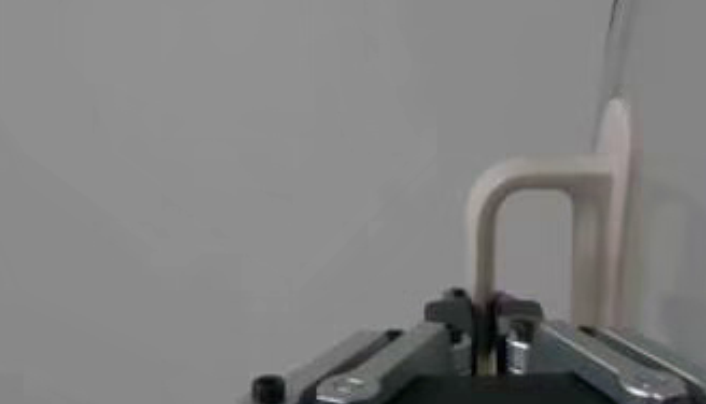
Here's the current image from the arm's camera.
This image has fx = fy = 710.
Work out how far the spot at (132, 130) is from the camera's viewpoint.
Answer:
It's roughly 62.9 cm from the lens.
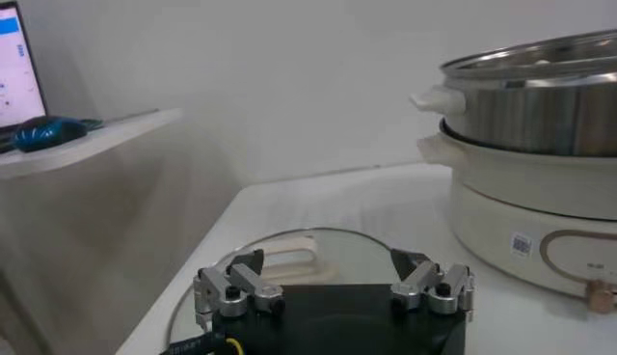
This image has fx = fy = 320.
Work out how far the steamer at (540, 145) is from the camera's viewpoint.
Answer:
It's roughly 26.3 cm from the lens.
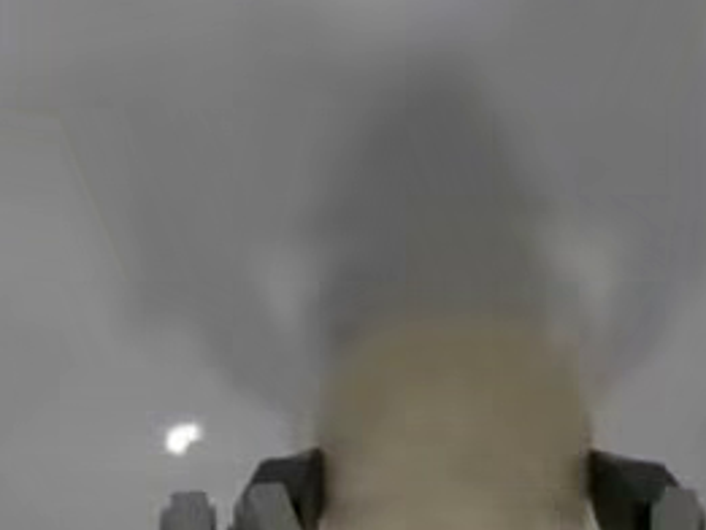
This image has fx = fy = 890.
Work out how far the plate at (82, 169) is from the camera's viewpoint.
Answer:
It's roughly 23.7 cm from the lens.
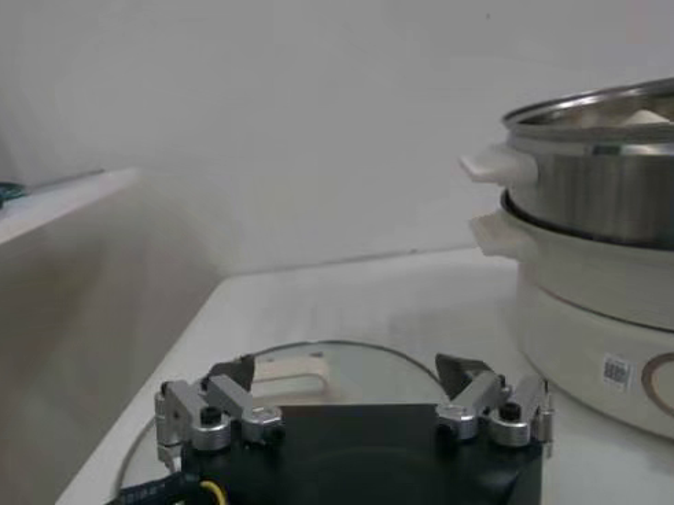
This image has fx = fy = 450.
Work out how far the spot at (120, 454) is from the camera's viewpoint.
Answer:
It's roughly 38.3 cm from the lens.
